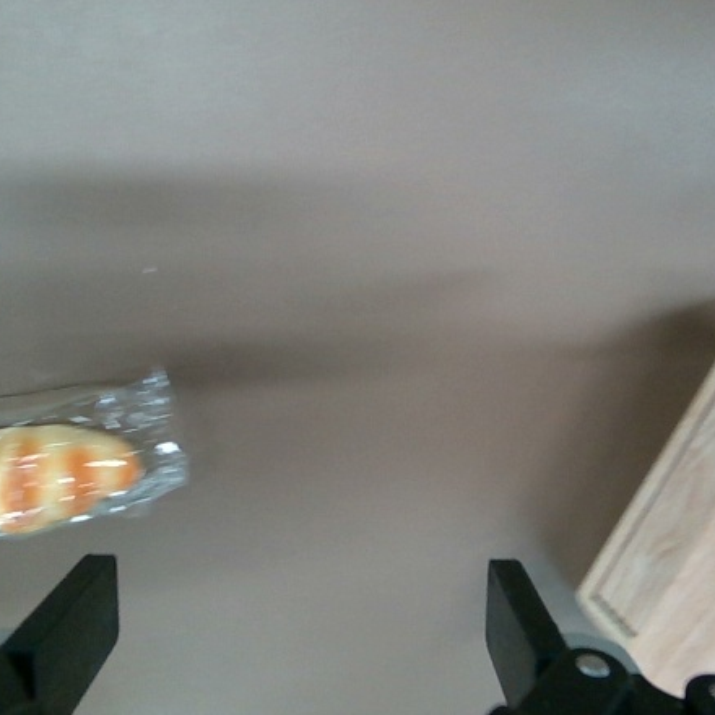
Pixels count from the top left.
**Please report the left/right offset of the wrapped bun near column 7, row 476 from the gripper.**
My estimate is 18.8 cm to the left.

**how far do I still have to push forward to be even with the wrapped bun near column 7, row 476**
About 20.4 cm along the axis.

